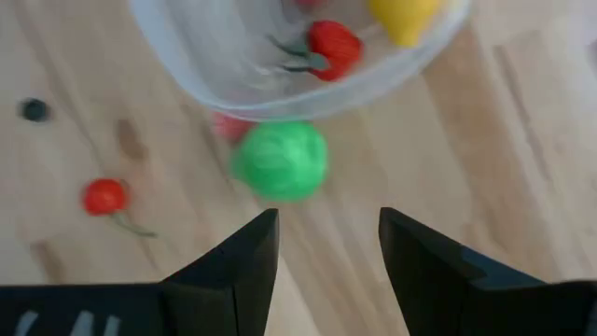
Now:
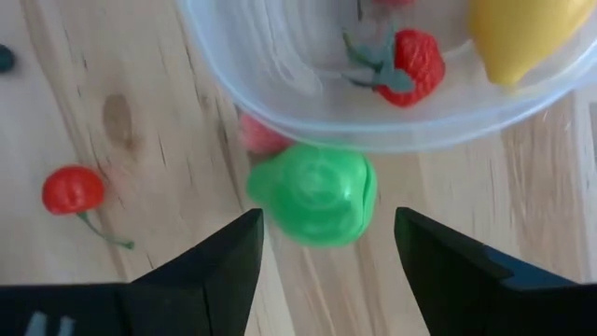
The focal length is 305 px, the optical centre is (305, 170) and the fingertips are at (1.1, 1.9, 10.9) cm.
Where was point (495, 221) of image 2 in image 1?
[439, 160]
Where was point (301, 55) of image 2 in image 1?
[247, 59]
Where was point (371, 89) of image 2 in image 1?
[306, 71]
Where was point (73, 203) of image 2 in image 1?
[104, 205]
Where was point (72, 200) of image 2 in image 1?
[103, 203]
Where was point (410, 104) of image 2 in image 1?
[337, 76]
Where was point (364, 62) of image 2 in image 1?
[292, 52]
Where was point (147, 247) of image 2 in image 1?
[167, 234]
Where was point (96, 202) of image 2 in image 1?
[121, 202]
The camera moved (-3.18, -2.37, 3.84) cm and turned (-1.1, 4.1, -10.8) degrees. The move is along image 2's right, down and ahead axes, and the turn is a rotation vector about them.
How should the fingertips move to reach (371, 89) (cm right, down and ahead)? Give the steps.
Same point in image 1: (306, 71)
Lens distortion: small
With the camera's turn undone = (306, 71) rotated by (1.1, -4.1, 10.8) degrees = (303, 64)
Shift in x = 303 - 371 = -68 px
Pixels from centre = 303 - 305 = -2 px
Depth = (focal length × move right - pixels from centre × move ahead) / shift = (305 × (-3.18) - (-2) × 3.84) / (-68) = (-969.9 - (-7.68)) / (-68) = -962.22 / (-68) = 14.2 cm
Right of the camera = (x - centre x) × depth / focal length = (371 - 305) × 14.2 / 305 = 3.1 cm
Down from the camera = (y - centre y) × depth / focal length = (89 - 170) × 14.2 / 305 = -3.8 cm
From the fingertips = (right, down, depth) - fingertips = (3.1, -3.8, 14.2) - (1.1, 1.9, 10.9) = (2.0, -5.7, 3.3) cm
Between the fingers? no
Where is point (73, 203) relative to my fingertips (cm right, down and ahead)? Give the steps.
Same point in image 1: (104, 205)
Lens distortion: small
With the camera's turn undone = (104, 205) rotated by (1.1, -4.1, 10.8) degrees = (69, 158)
Shift in y = 158 - 203 = -45 px
Pixels from centre = 158 - 170 = -12 px
Depth = (focal length × move down - pixels from centre × move ahead) / shift = (305 × (-2.37) - (-12) × 3.84) / (-45) = (-722.85 - (-46.08)) / (-45) = -676.77 / (-45) = 15.0 cm
Right of the camera ≈ -11.6 cm
Down from the camera ≈ 1.6 cm
From the fingertips = (right, down, depth) - fingertips = (-11.6, 1.6, 15.0) - (1.1, 1.9, 10.9) = (-12.7, -0.3, 4.1) cm
Between the fingers? no
